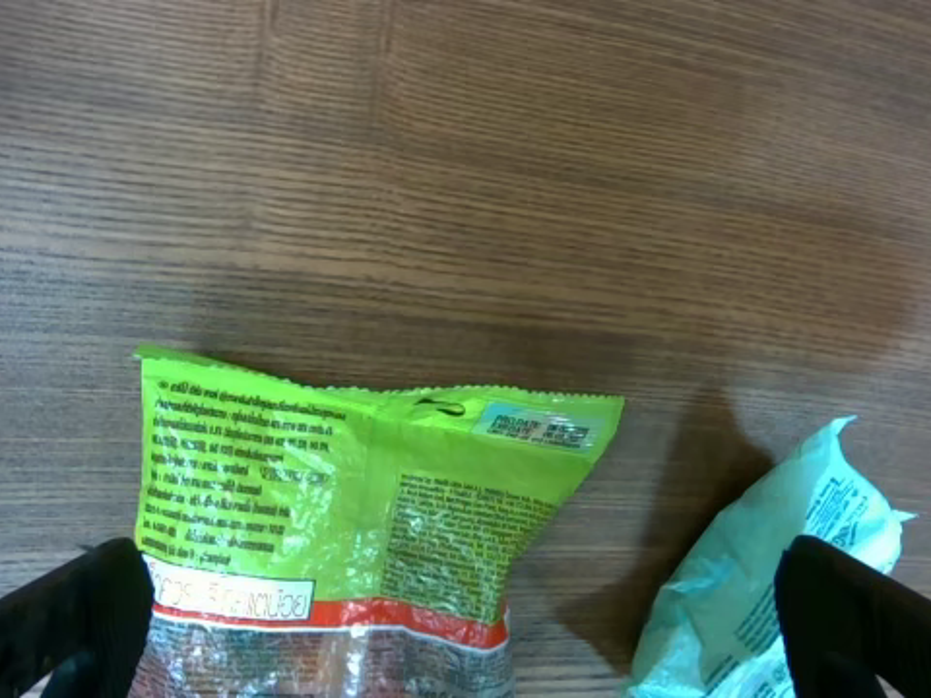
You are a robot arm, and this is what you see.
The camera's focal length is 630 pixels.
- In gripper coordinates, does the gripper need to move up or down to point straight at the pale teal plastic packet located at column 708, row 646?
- Down.
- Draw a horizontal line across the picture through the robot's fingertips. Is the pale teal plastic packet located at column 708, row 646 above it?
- No.
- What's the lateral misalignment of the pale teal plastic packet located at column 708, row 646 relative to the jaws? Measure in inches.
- Right by 3.3 in.
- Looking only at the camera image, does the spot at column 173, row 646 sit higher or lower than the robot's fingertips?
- Lower.
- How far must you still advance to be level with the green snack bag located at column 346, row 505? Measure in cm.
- 7.1 cm.
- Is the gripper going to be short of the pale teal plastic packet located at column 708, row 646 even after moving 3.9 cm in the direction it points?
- Yes.
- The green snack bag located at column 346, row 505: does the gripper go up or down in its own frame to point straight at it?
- Down.
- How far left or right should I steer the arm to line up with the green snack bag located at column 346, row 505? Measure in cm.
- Left by 3.4 cm.
